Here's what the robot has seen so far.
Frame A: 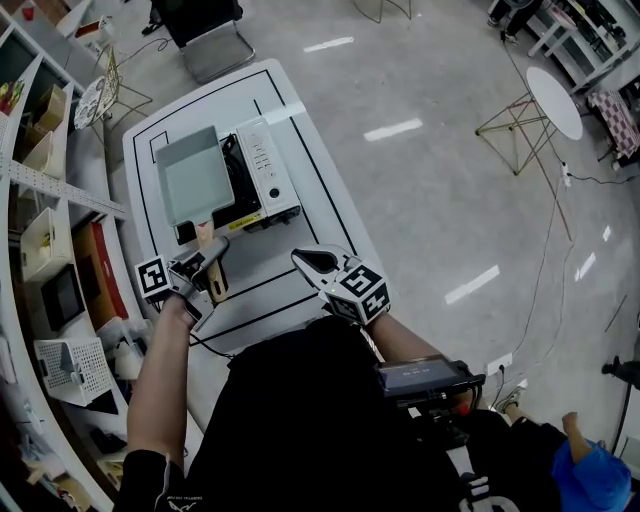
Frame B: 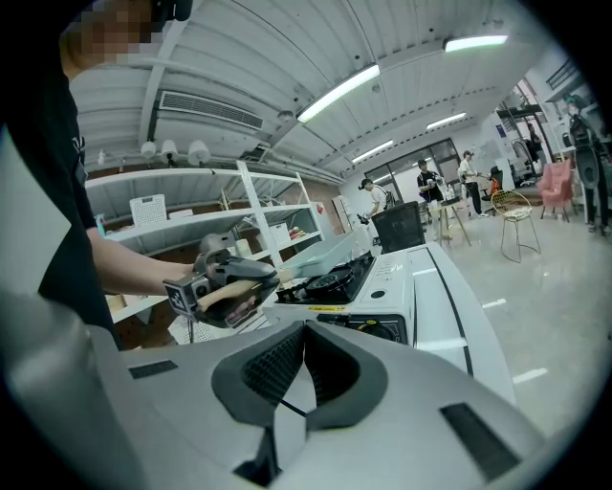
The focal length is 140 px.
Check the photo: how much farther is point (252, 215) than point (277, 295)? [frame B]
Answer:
979 mm
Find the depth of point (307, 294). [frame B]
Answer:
343 mm
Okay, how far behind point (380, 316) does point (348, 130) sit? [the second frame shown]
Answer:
2486 mm
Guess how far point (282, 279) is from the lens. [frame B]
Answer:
256 mm
